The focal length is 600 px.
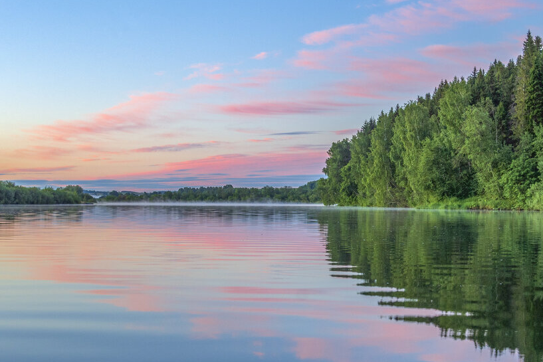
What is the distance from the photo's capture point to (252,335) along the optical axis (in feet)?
25.5

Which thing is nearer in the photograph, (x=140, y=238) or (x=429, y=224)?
(x=140, y=238)

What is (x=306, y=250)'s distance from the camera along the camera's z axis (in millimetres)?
20716

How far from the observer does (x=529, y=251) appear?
1932cm

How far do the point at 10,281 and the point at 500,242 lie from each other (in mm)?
17809

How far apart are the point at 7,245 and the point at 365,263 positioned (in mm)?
13940

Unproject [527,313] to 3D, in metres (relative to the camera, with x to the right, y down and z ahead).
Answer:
(3.87, 2.01, 8.88)

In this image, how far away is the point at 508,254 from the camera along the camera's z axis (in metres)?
18.1

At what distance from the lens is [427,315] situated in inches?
349

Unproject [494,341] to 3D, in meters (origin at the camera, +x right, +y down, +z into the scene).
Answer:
(2.77, 2.00, 7.30)

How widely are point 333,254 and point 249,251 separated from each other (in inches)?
118

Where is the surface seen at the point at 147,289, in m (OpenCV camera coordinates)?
(-2.39, 2.10, 11.90)

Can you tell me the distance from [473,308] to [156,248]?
46.3 feet

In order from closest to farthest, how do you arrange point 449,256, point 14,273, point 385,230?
point 14,273
point 449,256
point 385,230

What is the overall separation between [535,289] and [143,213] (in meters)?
60.1

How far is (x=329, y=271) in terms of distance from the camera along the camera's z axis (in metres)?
14.7

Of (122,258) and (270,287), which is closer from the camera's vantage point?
(270,287)

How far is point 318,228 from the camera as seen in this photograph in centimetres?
3578

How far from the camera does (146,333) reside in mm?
7986

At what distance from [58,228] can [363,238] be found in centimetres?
1860

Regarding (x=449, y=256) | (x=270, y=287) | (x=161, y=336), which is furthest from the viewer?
(x=449, y=256)

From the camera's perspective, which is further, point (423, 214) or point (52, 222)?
point (423, 214)

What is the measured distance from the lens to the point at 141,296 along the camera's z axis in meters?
11.0
